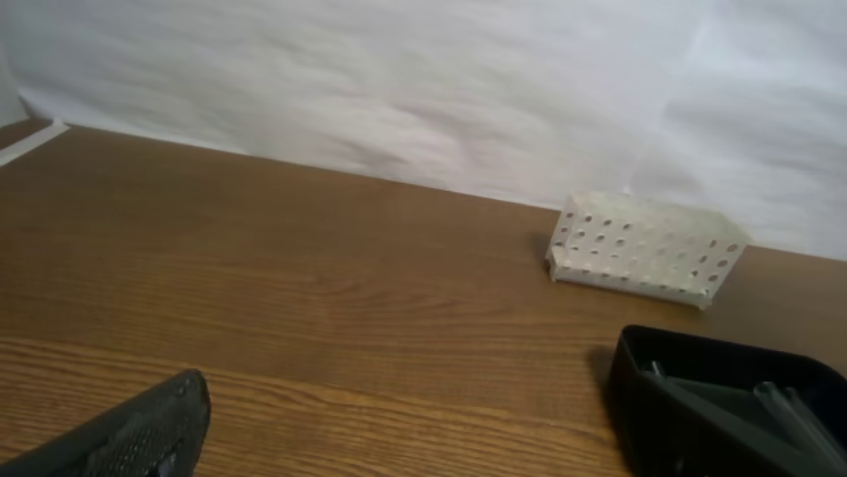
Is the white perforated rack at 650,248 less than 61 cm from the gripper's fingertips? Reply YES or NO.
Answer:
YES
